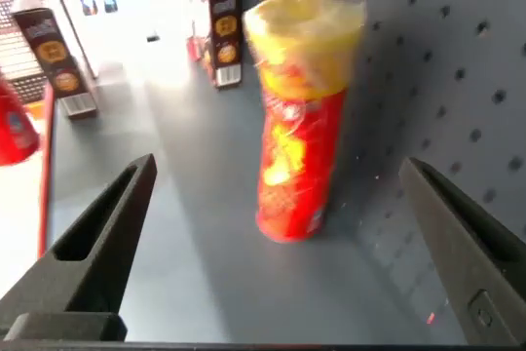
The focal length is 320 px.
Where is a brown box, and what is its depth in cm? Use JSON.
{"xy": [35, 19], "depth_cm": 36.6}
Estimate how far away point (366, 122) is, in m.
0.27
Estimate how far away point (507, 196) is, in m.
0.18
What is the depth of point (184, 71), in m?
0.57
